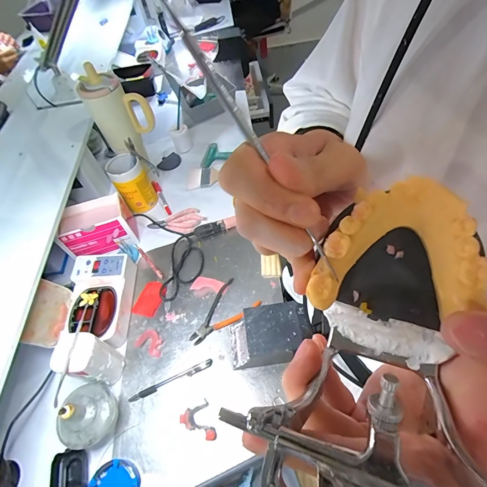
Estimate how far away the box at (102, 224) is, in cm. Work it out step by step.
Edge pixels: (56, 241), (133, 218)
True size ≈ 19.2 cm
Size in the image = √((133 − 56)² + (241 − 218)²) = 80 px
Focal length ≈ 300 px
Distance = focal length × true size / size in the image = 300 × 19.2 / 80 = 72.0 cm
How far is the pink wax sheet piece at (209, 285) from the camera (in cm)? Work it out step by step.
Edge pixels: (189, 288), (225, 282)
True size ≈ 7.7 cm
Size in the image = √((225 − 189)² + (288 − 282)²) = 36 px
Distance = focal length × true size / size in the image = 300 × 7.7 / 36 = 64.2 cm
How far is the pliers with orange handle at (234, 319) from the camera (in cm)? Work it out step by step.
Edge pixels: (189, 340), (261, 301)
True size ≈ 16.6 cm
Size in the image = √((261 − 189)² + (340 − 301)²) = 82 px
Distance = focal length × true size / size in the image = 300 × 16.6 / 82 = 60.7 cm
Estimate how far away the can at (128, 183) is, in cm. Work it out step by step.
Edge pixels: (116, 155), (148, 211)
True size ≈ 16.4 cm
Size in the image = √((148 − 116)² + (211 − 155)²) = 64 px
Distance = focal length × true size / size in the image = 300 × 16.4 / 64 = 76.9 cm
